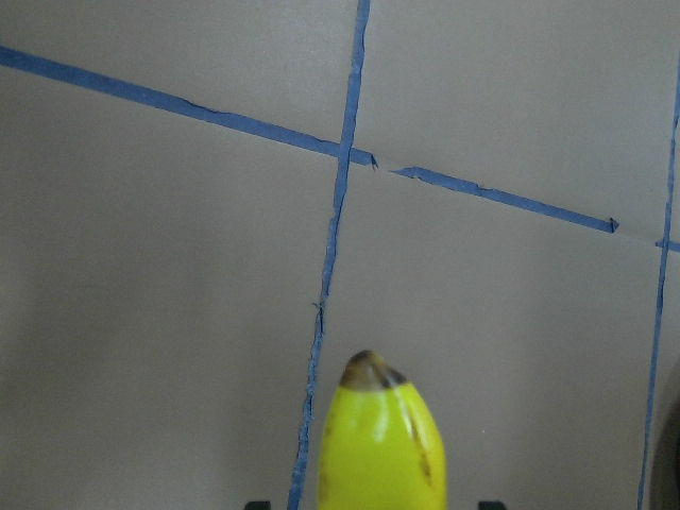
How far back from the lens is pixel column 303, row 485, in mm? It's 337 millimetres away.
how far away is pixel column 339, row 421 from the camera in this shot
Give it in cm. About 15.7 centimetres from the camera.
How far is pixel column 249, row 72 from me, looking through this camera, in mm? Looks like 319 millimetres.
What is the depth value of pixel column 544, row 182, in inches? Roughly 17.4 inches from the viewpoint.
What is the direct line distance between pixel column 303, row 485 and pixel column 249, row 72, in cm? Straight line: 27.7 centimetres.
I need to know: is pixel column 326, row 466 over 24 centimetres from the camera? No
